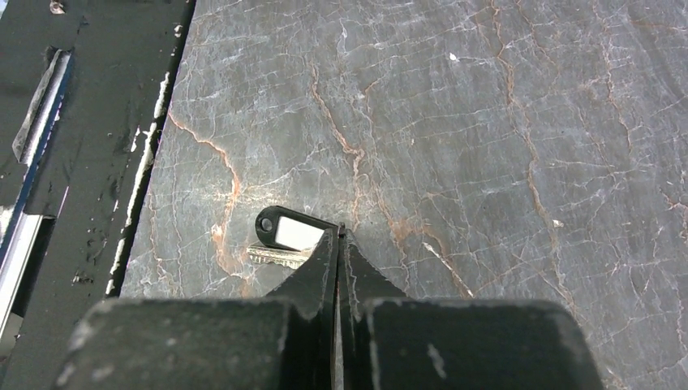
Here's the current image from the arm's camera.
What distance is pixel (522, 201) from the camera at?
The camera is 17.5 cm from pixel (522, 201).
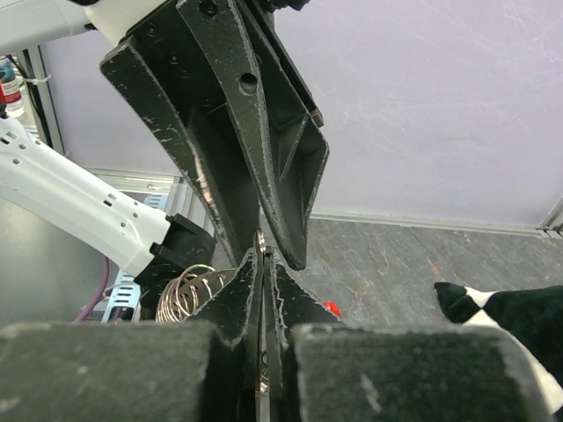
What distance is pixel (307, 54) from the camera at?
The camera is 59.3 cm from pixel (307, 54).
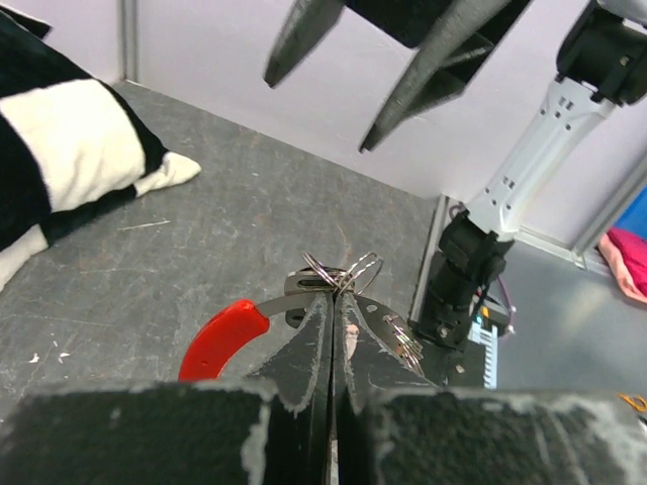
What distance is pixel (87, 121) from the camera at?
The camera is 54.0 cm from pixel (87, 121).
